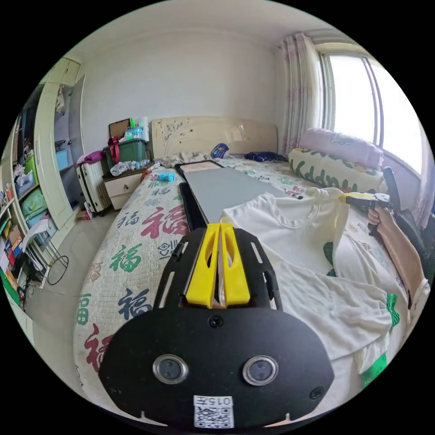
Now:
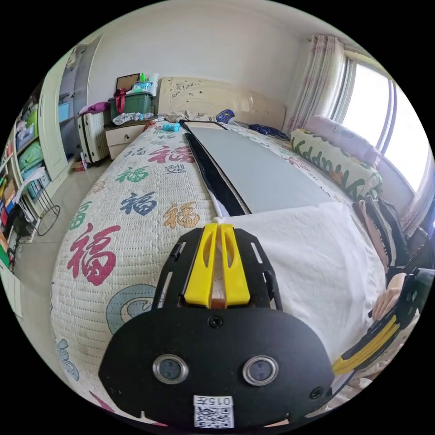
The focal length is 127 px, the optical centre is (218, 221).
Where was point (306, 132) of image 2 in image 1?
[304, 151]
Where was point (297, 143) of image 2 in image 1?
[297, 165]
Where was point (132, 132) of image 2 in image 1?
[130, 181]
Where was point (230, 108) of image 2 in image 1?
[223, 141]
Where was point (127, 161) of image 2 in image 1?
[120, 235]
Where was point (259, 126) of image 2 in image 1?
[255, 154]
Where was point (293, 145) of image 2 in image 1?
[293, 168]
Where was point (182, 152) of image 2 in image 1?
[176, 216]
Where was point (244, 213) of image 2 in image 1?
hidden
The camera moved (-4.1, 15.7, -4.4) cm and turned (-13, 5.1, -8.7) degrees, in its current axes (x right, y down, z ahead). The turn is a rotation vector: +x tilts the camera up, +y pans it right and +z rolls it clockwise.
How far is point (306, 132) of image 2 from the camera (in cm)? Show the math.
Match in image 1: (304, 151)
Lens distortion: too large to triangulate
Estimated depth ≈ 105.6 cm
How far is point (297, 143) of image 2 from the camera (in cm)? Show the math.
Match in image 1: (297, 165)
Lens distortion: too large to triangulate
Estimated depth ≈ 114.8 cm
